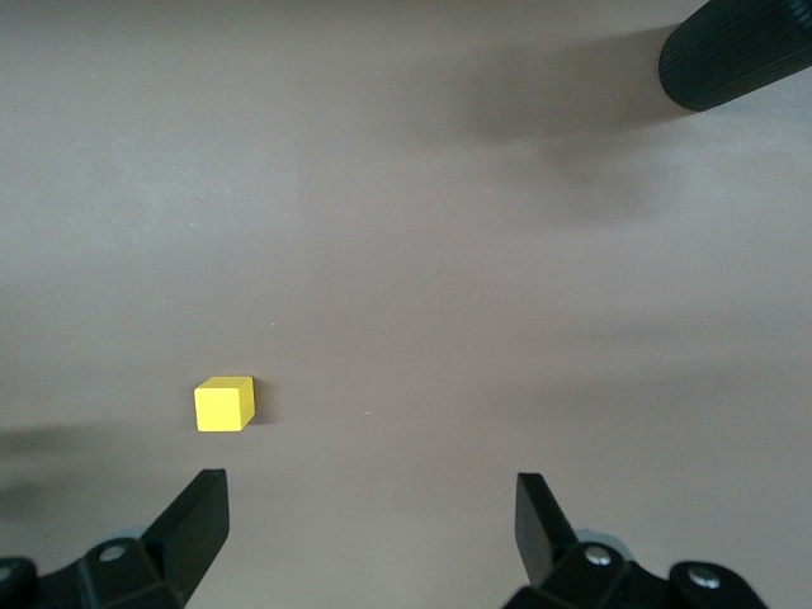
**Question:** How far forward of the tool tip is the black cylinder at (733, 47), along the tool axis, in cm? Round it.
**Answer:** 26cm from the fingertips.

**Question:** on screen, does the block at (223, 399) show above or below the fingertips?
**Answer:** In the picture, the block at (223, 399) is above the fingertips.

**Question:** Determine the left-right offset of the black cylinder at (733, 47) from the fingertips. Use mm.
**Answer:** Roughly 277mm right.

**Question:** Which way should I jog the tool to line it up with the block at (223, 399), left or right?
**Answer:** Going by the photo, left.

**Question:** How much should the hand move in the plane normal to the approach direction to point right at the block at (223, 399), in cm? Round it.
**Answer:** Go 19cm left and 8cm down.

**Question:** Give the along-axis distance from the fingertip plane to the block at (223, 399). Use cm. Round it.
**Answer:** 36cm or so.

